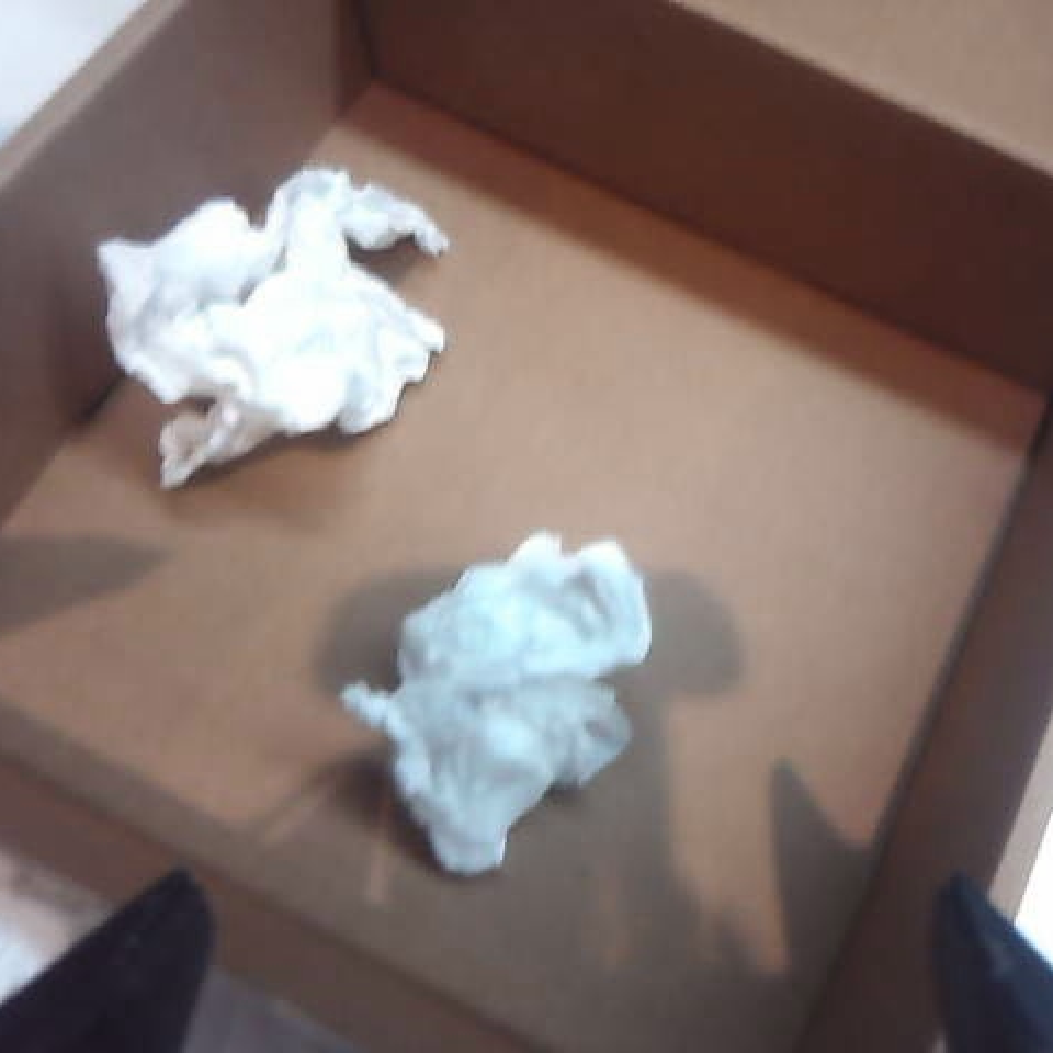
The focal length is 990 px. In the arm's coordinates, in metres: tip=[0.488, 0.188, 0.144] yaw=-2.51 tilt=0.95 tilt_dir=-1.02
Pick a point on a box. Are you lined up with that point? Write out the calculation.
Box: at (823, 297)
Where the gripper would land if it went straight down: (555, 926)
Offset right in the picture ~ 0.055 m
Offset up in the picture ~ 0.145 m
Picture right, in the arm's axes = (cos(yaw), sin(yaw)) = (cos(-2.51), sin(-2.51)) = (-0.807, -0.590)
Picture up, in the arm's axes = (-sin(yaw), cos(yaw)) = (0.590, -0.807)
Move = offset right * picture right + offset up * picture up = 0.055 * (-0.807, -0.590) + 0.145 * (0.590, -0.807) = (0.041, -0.149) m
Goal = tip + move = (0.488, 0.188) + (0.041, -0.149) = (0.529, 0.039) m
Length of the move = sqrt(0.041**2 + (-0.149)**2) = 0.155 m
Lined up (within 0.02 m)? 0.155 >= 0.02, so no
